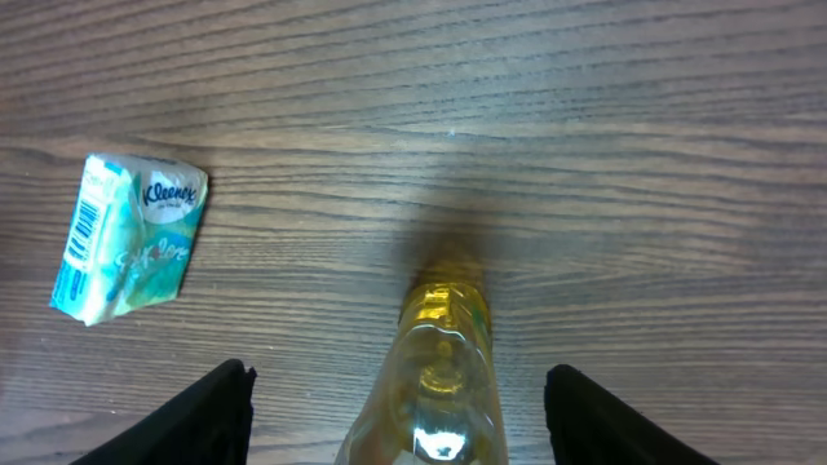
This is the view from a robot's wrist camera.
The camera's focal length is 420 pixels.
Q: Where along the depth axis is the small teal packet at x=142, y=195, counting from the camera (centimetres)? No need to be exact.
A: Roughly 18 centimeters from the viewpoint.
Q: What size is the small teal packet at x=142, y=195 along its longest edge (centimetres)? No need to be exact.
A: 8 centimeters, roughly.
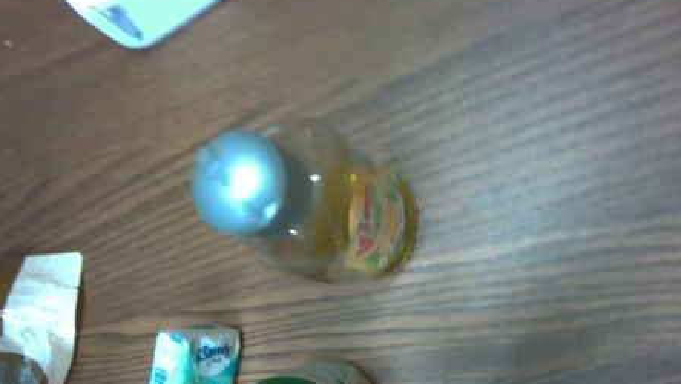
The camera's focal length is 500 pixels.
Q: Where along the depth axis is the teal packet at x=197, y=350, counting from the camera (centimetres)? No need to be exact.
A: Roughly 28 centimeters from the viewpoint.
